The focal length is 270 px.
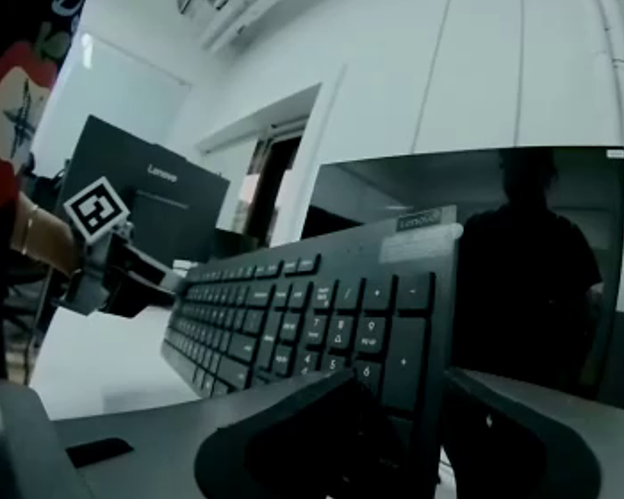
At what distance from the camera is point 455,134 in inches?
24.77

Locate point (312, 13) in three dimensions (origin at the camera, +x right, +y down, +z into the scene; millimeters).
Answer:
(-110, -1750, 1665)

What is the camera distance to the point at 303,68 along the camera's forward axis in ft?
4.701

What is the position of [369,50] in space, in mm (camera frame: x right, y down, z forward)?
(205, -883, 1012)

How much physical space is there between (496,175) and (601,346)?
26.6 centimetres

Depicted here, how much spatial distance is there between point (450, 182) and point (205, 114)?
10.811ft

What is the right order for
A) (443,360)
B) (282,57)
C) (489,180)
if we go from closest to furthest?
(443,360) → (489,180) → (282,57)

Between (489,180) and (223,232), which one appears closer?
(489,180)

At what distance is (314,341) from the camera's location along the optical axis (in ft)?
0.421

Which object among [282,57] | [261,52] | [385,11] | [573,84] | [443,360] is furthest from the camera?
[261,52]

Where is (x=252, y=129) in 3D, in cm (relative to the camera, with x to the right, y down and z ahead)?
(-48.6, -90.3, 201.8)

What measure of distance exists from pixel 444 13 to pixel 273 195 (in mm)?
1424

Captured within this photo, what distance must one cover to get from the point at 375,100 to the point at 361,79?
188 mm

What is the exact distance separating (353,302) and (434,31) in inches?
44.68

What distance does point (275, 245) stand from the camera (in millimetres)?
1118

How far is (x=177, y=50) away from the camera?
2.651 metres

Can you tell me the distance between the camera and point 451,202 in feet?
1.194

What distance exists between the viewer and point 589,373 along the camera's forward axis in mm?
179

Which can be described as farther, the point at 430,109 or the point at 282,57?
the point at 282,57

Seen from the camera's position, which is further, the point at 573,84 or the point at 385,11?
the point at 385,11

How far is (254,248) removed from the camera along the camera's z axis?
1.074 meters

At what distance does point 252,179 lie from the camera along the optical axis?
194.7 centimetres

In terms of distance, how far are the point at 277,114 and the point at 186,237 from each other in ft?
3.585
